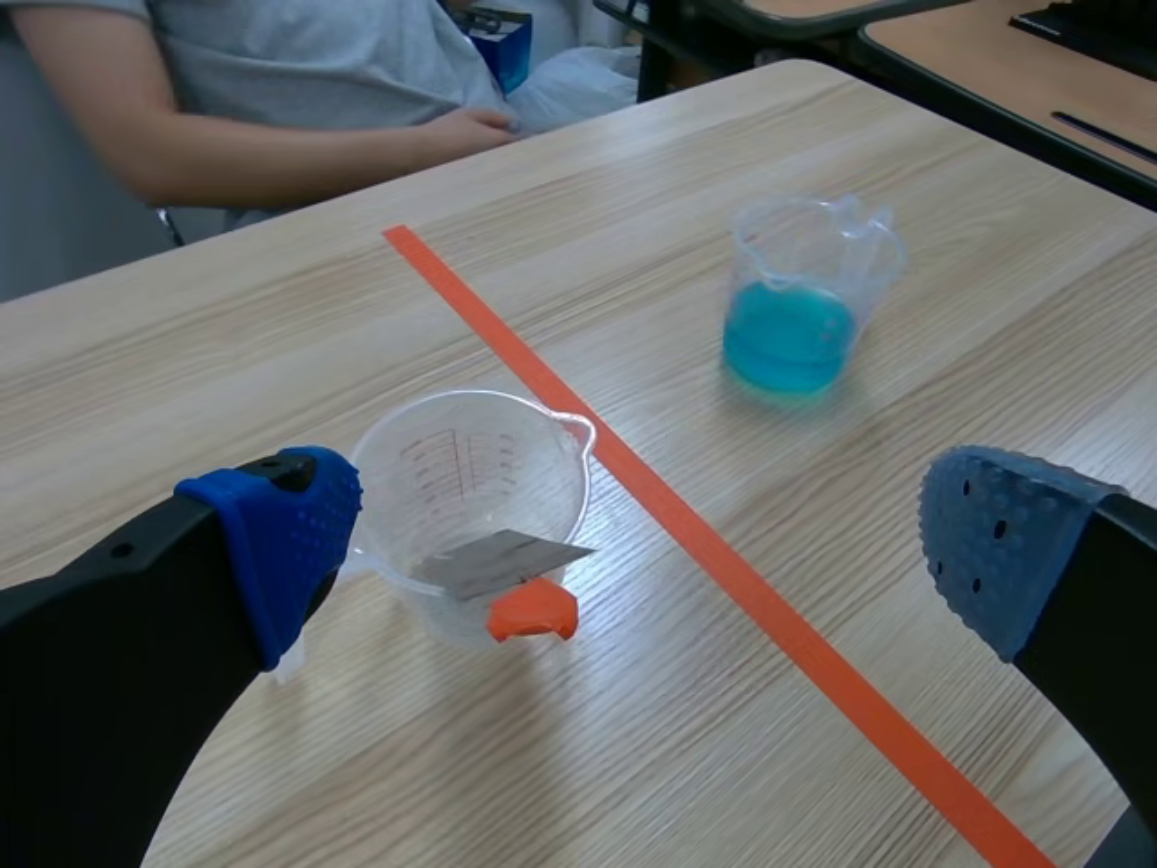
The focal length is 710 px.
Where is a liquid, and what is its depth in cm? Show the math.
Pixel: (789, 339)
Edge pixels: (725, 336), (852, 341)
Apparent size = √((852 − 725)² + (341 − 336)²) = 127 px
Actual size ≈ 7.1 cm
Depth = focal length × actual size ÷ apparent size = 710 × 7.1 ÷ 127 = 39.7 cm
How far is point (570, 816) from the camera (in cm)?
27.5
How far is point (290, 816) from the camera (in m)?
0.27
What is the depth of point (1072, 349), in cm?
47.2
